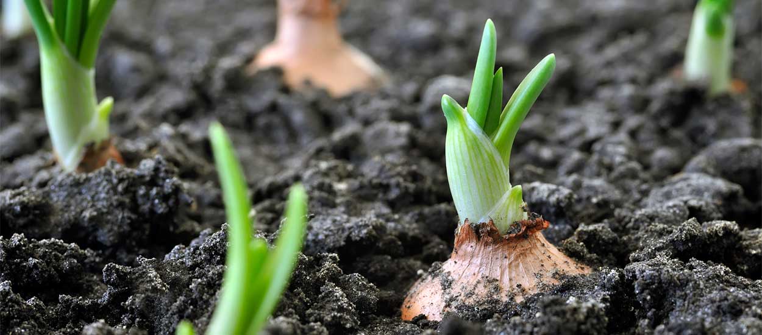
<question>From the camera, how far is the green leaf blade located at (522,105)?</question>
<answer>33.1 centimetres</answer>
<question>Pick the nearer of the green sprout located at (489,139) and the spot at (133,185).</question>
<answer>the green sprout located at (489,139)</answer>
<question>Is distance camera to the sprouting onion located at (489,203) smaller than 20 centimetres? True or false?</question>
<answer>false</answer>
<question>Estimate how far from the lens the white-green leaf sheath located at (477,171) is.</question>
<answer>33.6 centimetres</answer>
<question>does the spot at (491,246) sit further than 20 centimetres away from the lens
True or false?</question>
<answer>true</answer>
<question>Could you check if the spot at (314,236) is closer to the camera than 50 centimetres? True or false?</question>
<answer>true</answer>
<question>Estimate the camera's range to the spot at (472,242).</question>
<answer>34.7 centimetres</answer>
